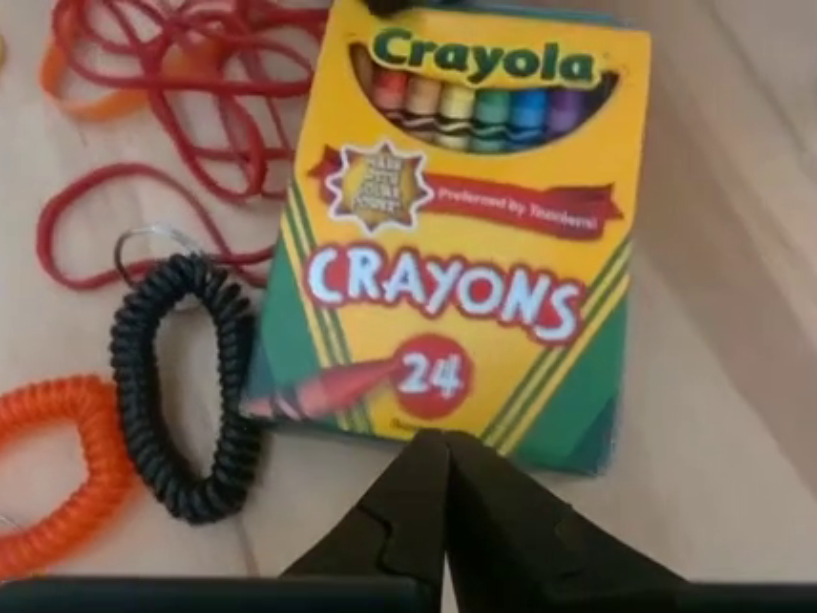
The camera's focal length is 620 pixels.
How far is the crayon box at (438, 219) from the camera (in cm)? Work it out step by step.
Actual size ≈ 7.1 cm
Edge pixels: (289, 193), (629, 254)
Apparent size = √((629 - 289)² + (254 - 193)²) = 345 px
Depth = focal length × actual size / apparent size = 620 × 7.1 / 345 = 12.8 cm
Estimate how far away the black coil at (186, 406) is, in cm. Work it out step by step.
Actual size ≈ 6.2 cm
Edge pixels: (178, 254), (192, 521)
Apparent size = √((192 - 178)² + (521 - 254)²) = 267 px
Depth = focal length × actual size / apparent size = 620 × 6.2 / 267 = 14.4 cm
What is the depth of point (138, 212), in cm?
16.2
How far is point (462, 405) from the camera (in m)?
0.119
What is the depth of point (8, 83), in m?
0.173
